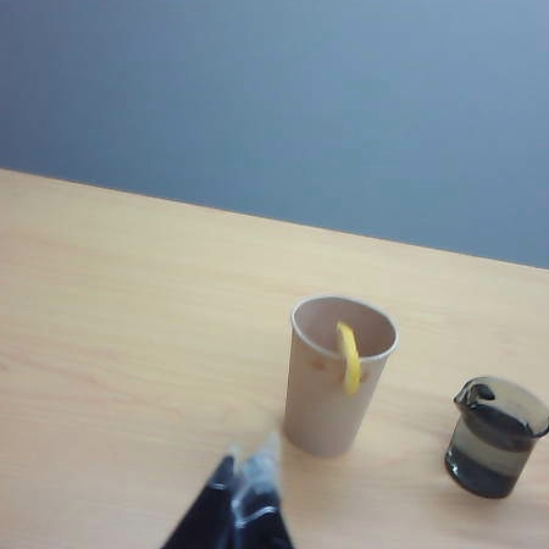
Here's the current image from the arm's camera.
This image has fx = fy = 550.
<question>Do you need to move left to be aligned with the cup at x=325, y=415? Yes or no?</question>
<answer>no</answer>
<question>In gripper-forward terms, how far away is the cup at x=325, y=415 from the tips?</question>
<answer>0.205 meters</answer>
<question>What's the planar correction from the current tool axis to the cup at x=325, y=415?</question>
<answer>0.028 meters right, then 0.189 meters down</answer>
